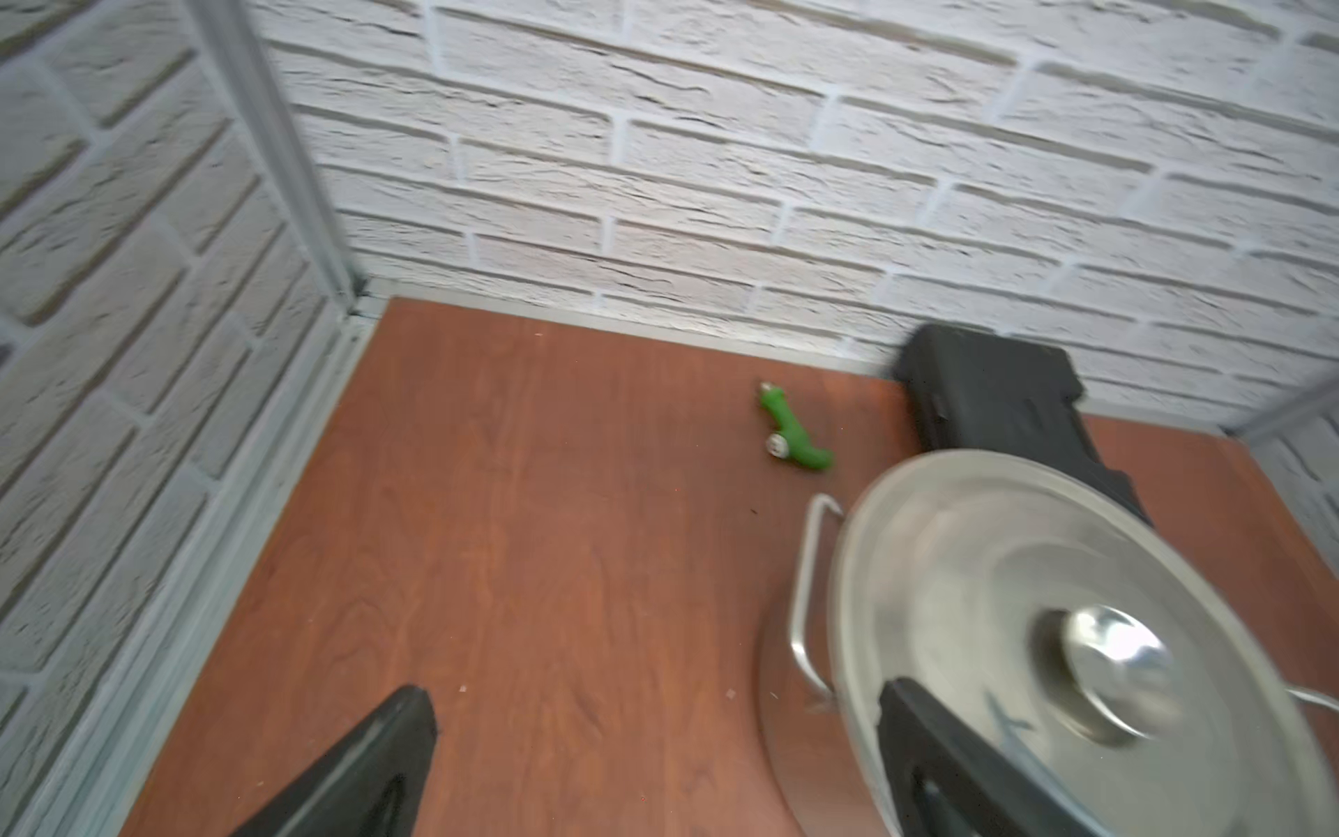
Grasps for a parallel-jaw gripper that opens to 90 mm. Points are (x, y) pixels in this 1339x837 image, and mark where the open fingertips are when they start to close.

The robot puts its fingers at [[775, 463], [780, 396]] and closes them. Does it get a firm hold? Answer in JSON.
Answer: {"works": true}

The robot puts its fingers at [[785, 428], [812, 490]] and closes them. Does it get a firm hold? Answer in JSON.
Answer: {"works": false, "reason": "finger_hits_object"}

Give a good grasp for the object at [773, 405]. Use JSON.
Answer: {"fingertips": [[752, 430], [815, 442]]}

